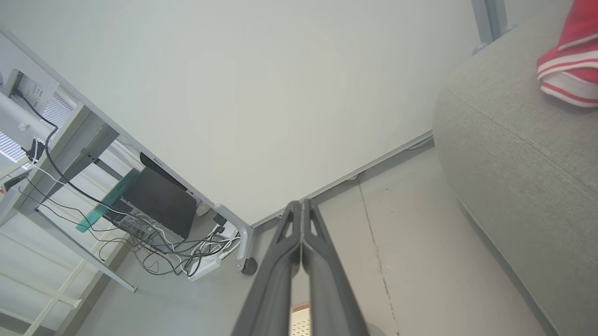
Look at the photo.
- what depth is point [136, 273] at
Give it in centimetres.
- 162 centimetres or so.
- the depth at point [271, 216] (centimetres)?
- I'd estimate 90 centimetres.
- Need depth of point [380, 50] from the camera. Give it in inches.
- It's 22 inches away.
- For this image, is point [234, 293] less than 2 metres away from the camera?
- yes
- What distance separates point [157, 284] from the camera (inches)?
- Roughly 50 inches.
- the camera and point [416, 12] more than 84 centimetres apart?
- no
